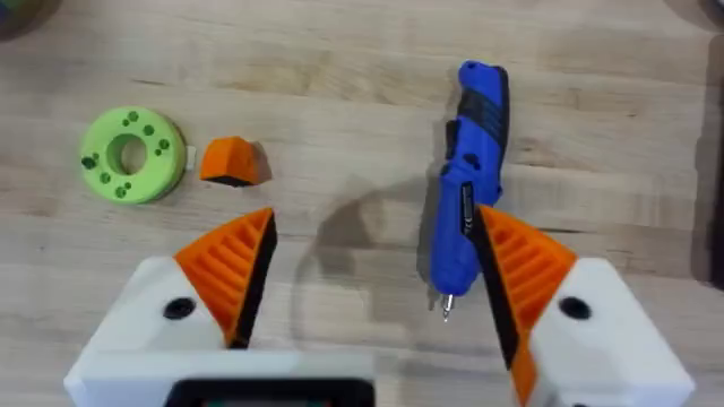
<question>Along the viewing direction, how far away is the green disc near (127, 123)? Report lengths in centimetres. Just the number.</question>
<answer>37.8</answer>
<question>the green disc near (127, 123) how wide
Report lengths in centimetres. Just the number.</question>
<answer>9.1</answer>
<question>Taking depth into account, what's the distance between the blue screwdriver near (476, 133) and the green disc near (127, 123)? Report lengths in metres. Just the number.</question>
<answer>0.314</answer>
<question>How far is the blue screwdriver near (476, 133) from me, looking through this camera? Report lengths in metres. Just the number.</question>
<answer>0.355</answer>
